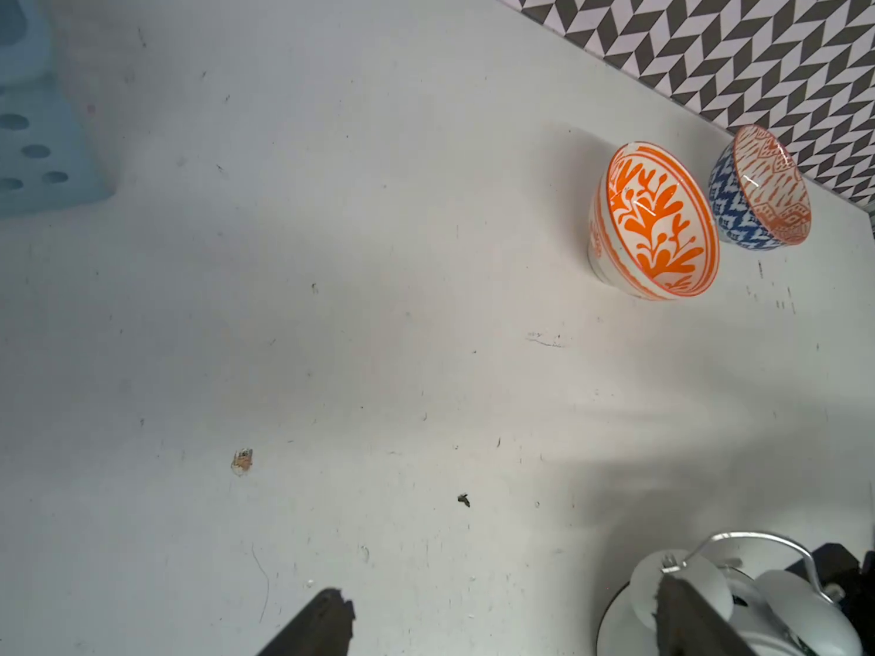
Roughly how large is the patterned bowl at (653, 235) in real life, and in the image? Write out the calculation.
Actual span ≈ 12.5 cm
Edges: (652, 299), (657, 146)
Span in the image = √((657 - 652)² + (299 - 146)²) = 153 px
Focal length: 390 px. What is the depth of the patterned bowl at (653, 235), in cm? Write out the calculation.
Depth = focal length × actual span / span in the image = 390 × 12.5 / 153 = 31.9 cm
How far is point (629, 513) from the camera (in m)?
0.301
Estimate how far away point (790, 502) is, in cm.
38.6
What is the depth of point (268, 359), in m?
0.217
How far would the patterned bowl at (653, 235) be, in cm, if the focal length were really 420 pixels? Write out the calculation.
Depth = focal length × actual span / span in the image = 420 × 12.5 / 153 = 34.3 cm
